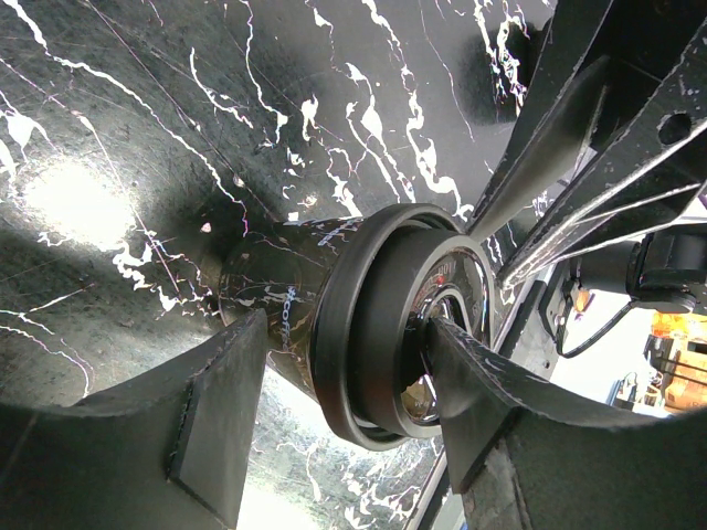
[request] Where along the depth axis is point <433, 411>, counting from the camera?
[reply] 0.148 metres
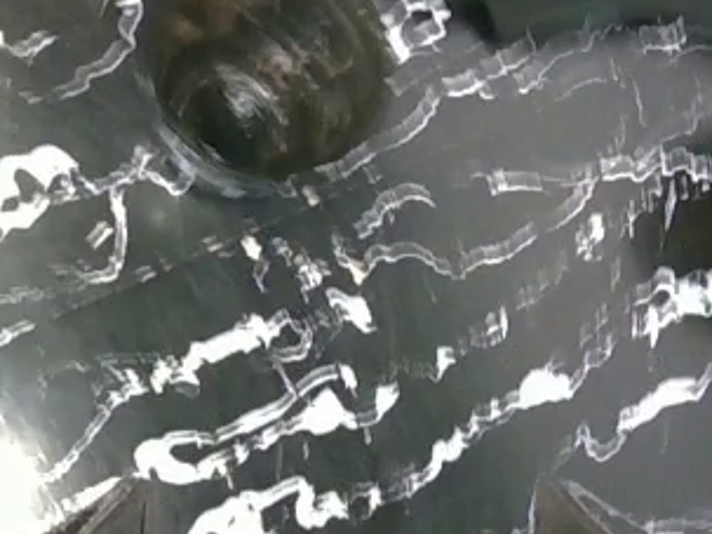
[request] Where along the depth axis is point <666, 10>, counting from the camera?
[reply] 0.467 metres
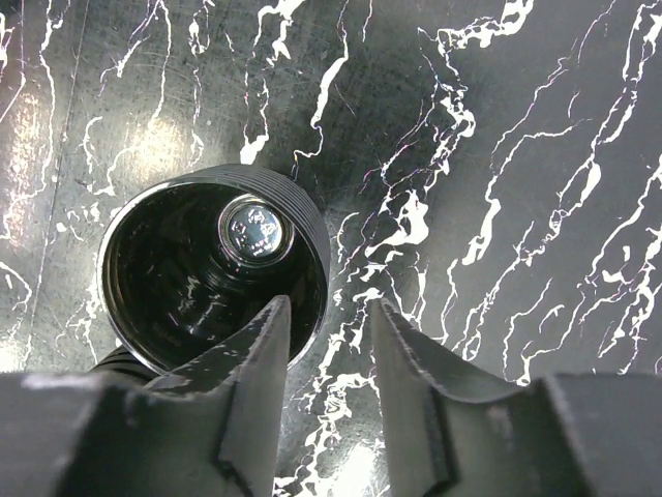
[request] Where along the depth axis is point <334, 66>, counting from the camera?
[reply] 0.267 metres
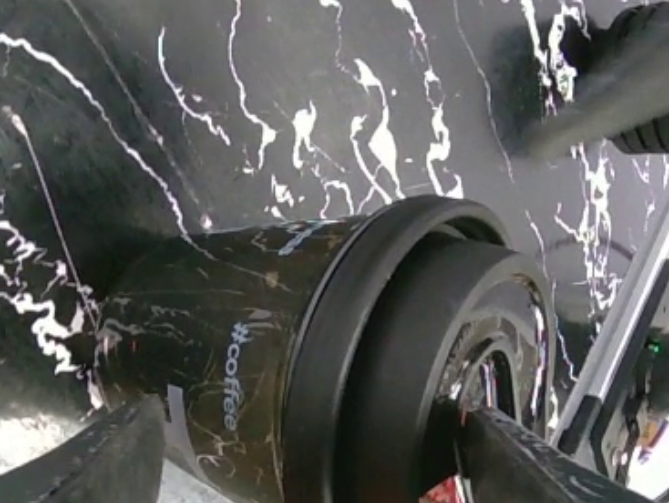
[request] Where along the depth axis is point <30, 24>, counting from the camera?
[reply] 0.183 metres
